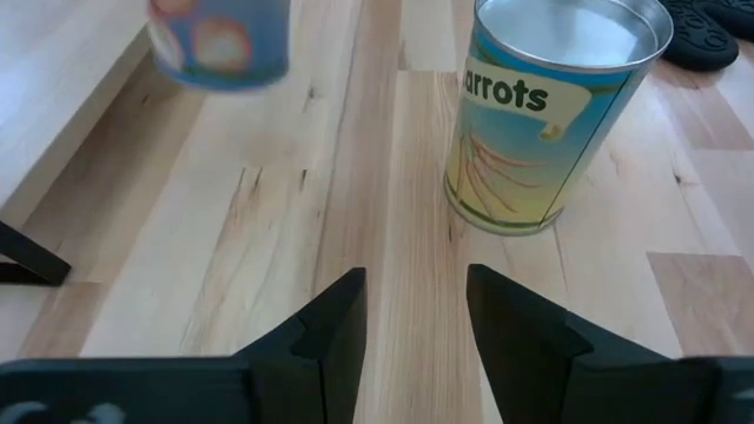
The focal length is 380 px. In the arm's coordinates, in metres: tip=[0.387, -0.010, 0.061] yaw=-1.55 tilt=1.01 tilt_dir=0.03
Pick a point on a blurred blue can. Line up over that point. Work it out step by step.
Blurred blue can: at (220, 41)
Going straight down, the gripper lands at: (406, 358)
Error right in the image ≈ -0.082 m
Error up in the image ≈ 0.114 m
Image right, in the arm's axes = (cos(yaw), sin(yaw)) = (cos(-1.55), sin(-1.55)) = (0.021, -1.000)
Image up, in the arm's axes = (-sin(yaw), cos(yaw)) = (1.000, 0.021)
Move = error right × image right + error up × image up = -0.082 × (0.021, -1.000) + 0.114 × (1.000, 0.021) = (0.112, 0.084) m
New position = tip + move = (0.387, -0.010) + (0.112, 0.084) = (0.499, 0.074) m
Length of the move = √(0.112² + 0.084²) = 0.140 m
Lined up before moving (within 0.02 m)? 0.140 ≥ 0.02, so no
